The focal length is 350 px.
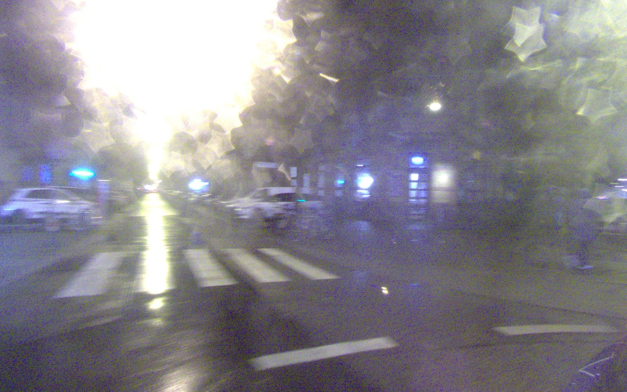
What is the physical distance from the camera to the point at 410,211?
1904 centimetres

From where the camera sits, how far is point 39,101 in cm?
2873

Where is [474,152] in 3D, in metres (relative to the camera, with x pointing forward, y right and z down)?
(20.35, 9.22, -2.43)

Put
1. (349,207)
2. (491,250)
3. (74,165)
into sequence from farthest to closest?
1. (74,165)
2. (349,207)
3. (491,250)

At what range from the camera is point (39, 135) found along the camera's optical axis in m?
28.5

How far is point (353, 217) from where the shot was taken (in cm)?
2028

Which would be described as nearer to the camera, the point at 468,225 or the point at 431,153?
the point at 468,225

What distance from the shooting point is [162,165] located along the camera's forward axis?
71412 millimetres

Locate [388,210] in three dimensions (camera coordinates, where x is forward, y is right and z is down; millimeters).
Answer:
(19044, 4032, 758)

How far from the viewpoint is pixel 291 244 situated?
1082 centimetres

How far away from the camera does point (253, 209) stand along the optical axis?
17808 mm

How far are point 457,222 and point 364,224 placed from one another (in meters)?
4.89

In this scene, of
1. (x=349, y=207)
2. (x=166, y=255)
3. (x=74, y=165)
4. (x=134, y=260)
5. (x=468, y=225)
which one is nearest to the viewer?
(x=134, y=260)

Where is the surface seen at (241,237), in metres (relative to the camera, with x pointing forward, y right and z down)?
(12.24, -2.51, 1.38)

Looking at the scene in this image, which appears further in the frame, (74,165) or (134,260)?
(74,165)

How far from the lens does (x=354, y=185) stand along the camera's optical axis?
2222 centimetres

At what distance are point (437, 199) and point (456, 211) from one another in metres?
1.13

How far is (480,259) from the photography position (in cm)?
847

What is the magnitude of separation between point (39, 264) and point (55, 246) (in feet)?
7.28

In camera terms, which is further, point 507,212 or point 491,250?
point 507,212

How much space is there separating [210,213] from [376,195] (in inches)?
551

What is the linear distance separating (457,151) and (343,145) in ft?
23.6

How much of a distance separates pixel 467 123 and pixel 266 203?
11696mm
